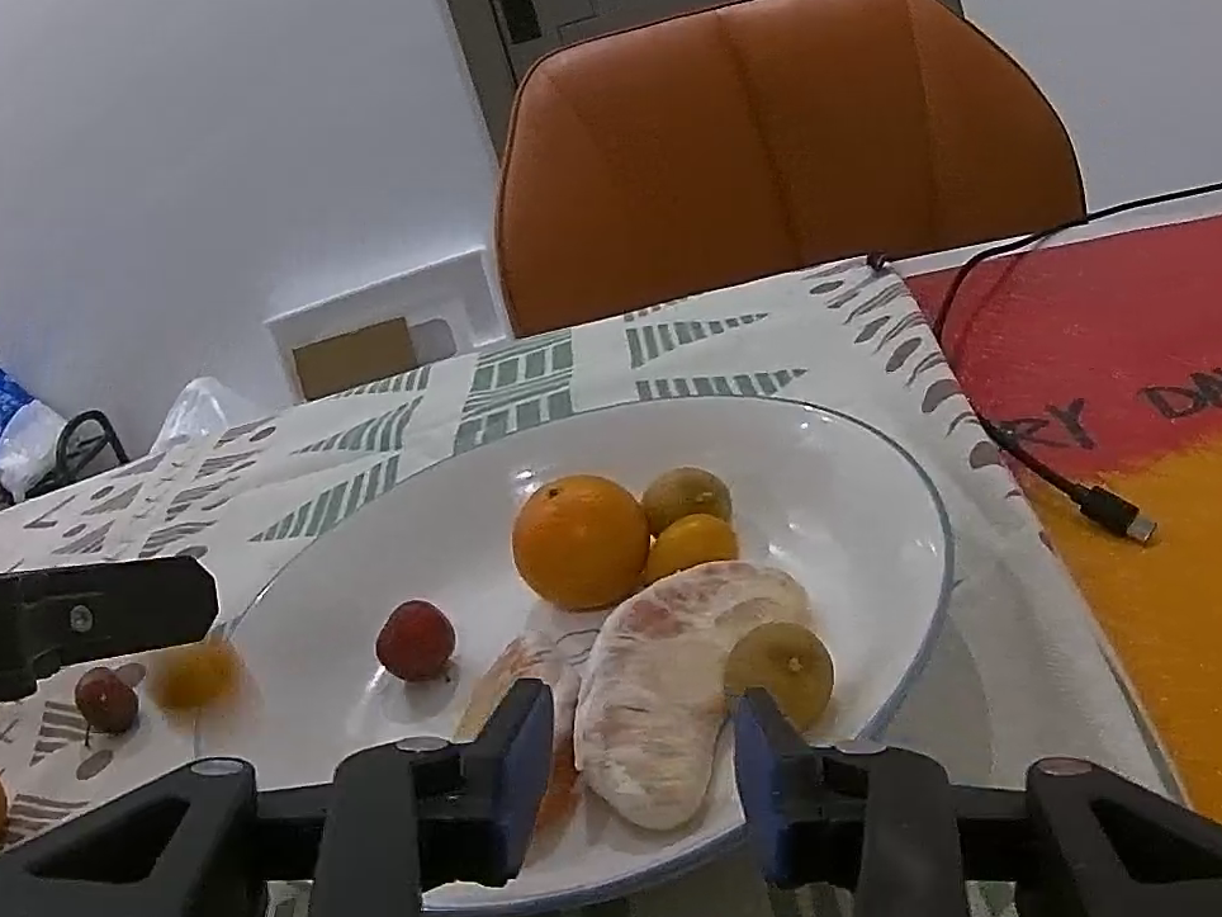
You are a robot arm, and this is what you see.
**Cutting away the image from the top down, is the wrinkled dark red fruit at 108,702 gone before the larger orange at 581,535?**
no

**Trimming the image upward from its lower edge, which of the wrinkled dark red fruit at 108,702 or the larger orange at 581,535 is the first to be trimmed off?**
the wrinkled dark red fruit

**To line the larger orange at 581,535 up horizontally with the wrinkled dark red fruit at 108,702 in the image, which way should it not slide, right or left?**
right

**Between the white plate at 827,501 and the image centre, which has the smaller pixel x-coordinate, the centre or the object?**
the centre

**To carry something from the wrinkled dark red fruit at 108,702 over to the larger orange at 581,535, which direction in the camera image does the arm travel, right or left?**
right

